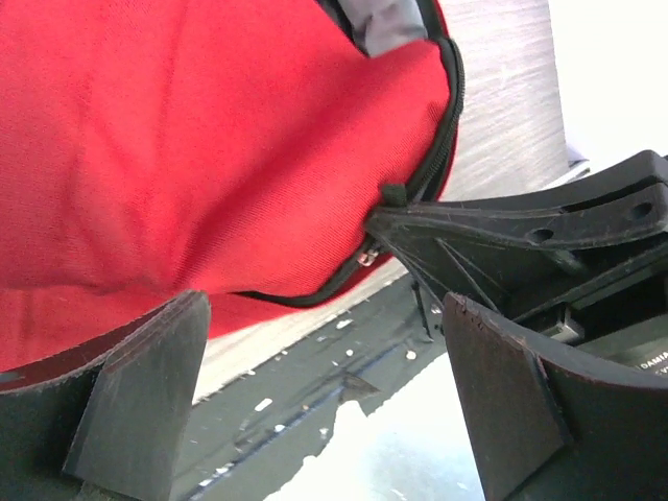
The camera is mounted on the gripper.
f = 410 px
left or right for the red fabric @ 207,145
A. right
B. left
B. left
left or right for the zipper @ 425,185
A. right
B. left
A. right
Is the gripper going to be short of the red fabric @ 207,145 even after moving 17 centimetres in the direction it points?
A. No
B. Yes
A. No
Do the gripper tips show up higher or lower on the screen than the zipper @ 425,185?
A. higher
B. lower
B. lower
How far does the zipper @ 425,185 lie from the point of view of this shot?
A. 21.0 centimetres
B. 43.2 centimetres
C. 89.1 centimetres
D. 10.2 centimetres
A. 21.0 centimetres
